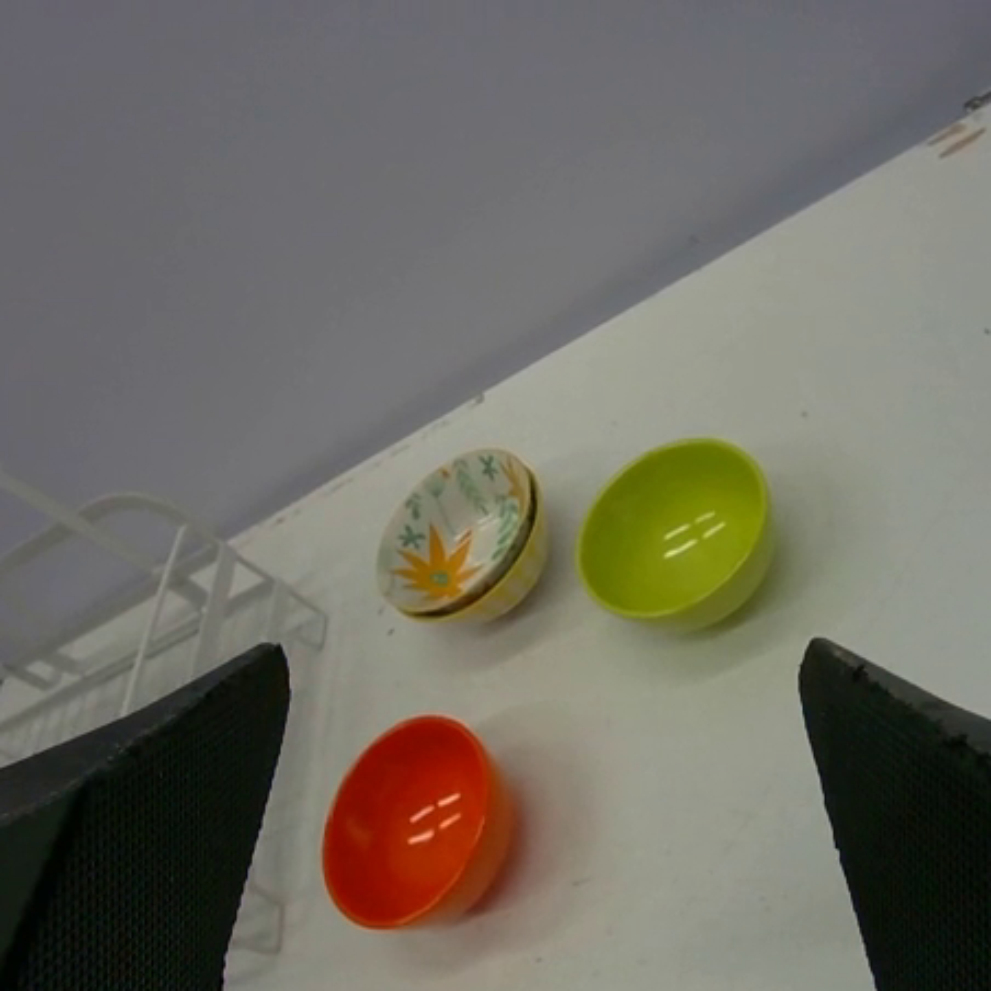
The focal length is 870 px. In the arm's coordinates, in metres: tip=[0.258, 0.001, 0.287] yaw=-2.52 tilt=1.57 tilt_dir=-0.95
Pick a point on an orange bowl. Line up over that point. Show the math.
Orange bowl: at (419, 823)
Where the gripper would land: (946, 975)
Offset right in the image ≈ -0.249 m
Offset up in the image ≈ 0.104 m
Image right, in the arm's axes = (cos(yaw), sin(yaw)) = (cos(-2.52), sin(-2.52)) = (-0.813, -0.582)
Image up, in the arm's axes = (-sin(yaw), cos(yaw)) = (0.582, -0.813)
Move = offset right × image right + offset up × image up = -0.249 × (-0.813, -0.582) + 0.104 × (0.582, -0.813) = (0.263, 0.060) m
New position = tip + move = (0.258, 0.001) + (0.263, 0.060) = (0.521, 0.061) m
Distance to move = √(0.263² + 0.060²) = 0.270 m
Lined up before moving (within 0.02 m)? 0.270 ≥ 0.02, so no
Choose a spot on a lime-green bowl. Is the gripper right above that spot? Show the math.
Lime-green bowl: at (678, 531)
Where the gripper would land: (946, 975)
Offset right in the image ≈ -0.076 m
Offset up in the image ≈ 0.238 m
Image right, in the arm's axes = (cos(yaw), sin(yaw)) = (cos(-2.52), sin(-2.52)) = (-0.813, -0.582)
Image up, in the arm's axes = (-sin(yaw), cos(yaw)) = (0.582, -0.813)
Move = offset right × image right + offset up × image up = -0.076 × (-0.813, -0.582) + 0.238 × (0.582, -0.813) = (0.200, -0.149) m
New position = tip + move = (0.258, 0.001) + (0.200, -0.149) = (0.458, -0.148) m
Distance to move = √(0.200² + (-0.149)²) = 0.249 m
Lined up (within 0.02 m)? 0.249 ≥ 0.02, so no
